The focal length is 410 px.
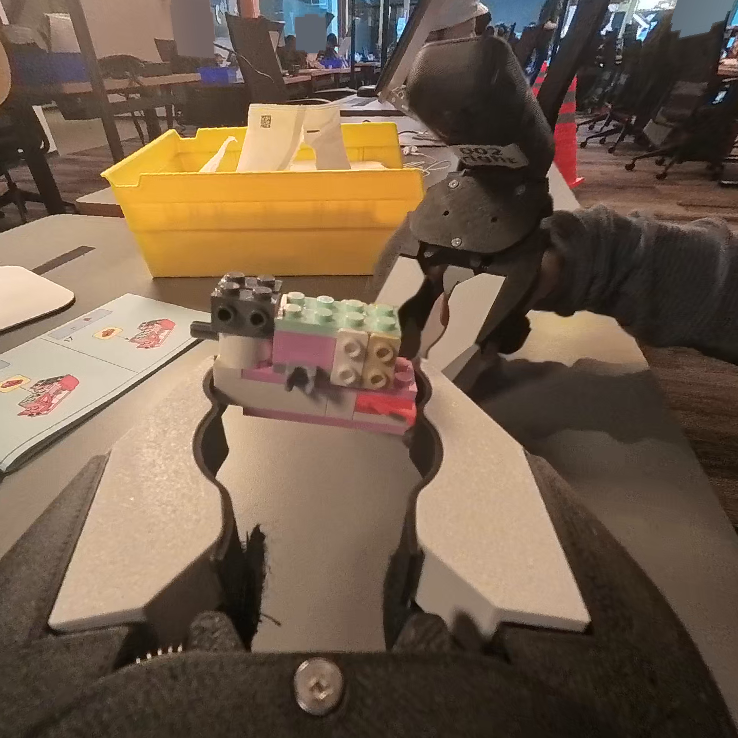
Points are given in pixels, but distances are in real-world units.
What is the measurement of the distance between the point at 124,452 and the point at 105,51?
256.50 inches

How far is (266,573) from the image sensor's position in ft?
0.558

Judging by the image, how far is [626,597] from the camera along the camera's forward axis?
0.066 metres

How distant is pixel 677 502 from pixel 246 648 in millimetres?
217

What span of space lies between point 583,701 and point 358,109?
1.893 meters

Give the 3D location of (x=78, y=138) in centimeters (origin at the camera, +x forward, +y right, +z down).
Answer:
(487.5, -355.2, -275.2)

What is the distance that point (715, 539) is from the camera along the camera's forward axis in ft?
0.670

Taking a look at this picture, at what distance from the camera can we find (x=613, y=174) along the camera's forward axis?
397.1 centimetres

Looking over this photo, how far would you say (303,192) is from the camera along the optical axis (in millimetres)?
378

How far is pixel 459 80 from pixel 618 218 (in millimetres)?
159

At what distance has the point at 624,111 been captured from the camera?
4642 millimetres

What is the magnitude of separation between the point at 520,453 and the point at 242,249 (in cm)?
38.0

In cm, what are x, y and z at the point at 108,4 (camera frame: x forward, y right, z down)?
(460.9, -291.0, -396.9)

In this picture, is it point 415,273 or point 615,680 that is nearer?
point 615,680

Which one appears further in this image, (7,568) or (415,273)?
(415,273)

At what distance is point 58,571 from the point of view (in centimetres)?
5.9

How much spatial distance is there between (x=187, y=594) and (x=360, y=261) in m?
0.398

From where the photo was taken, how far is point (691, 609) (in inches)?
6.89

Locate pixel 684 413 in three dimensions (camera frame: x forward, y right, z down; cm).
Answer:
(136.3, 93.3, 14.6)

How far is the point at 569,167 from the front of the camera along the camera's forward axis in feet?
10.332
